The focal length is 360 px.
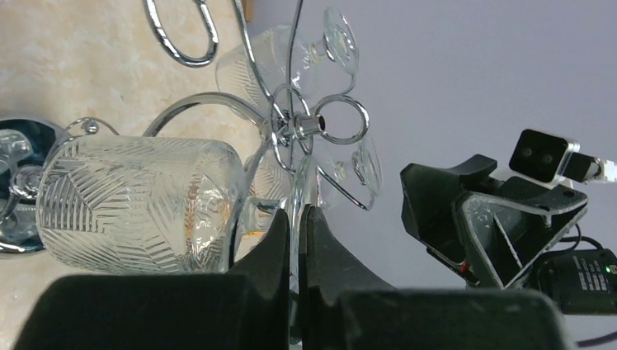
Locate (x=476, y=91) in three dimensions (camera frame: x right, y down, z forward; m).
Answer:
(0.334, -0.167, 0.710)

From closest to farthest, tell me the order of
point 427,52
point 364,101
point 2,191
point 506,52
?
1. point 2,191
2. point 506,52
3. point 427,52
4. point 364,101

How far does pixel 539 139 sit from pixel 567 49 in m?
0.45

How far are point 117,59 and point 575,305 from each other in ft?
1.92

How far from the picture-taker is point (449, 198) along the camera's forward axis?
0.29 metres

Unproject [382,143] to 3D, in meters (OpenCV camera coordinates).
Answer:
(0.166, -0.072, 0.806)

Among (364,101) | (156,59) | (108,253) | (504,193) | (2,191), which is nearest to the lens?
(108,253)

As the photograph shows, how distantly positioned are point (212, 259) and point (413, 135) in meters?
0.70

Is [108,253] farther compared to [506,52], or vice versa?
[506,52]

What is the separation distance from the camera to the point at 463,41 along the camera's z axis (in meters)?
0.70

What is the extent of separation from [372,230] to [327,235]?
0.76 m

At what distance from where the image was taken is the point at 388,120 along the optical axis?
792 millimetres

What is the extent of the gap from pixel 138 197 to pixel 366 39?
0.75 meters

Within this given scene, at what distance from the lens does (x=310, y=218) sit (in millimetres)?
127

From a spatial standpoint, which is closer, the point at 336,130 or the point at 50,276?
the point at 50,276

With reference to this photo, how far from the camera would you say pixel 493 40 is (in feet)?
2.24

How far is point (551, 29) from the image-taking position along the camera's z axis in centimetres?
64.0

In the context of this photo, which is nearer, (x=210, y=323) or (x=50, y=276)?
(x=210, y=323)

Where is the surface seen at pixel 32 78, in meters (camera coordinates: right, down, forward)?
(-0.305, -0.106, 0.381)

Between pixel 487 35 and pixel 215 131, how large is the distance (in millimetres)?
553

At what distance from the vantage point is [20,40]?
37.4 cm

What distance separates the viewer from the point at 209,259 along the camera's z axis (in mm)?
134

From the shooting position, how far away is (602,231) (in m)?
0.66
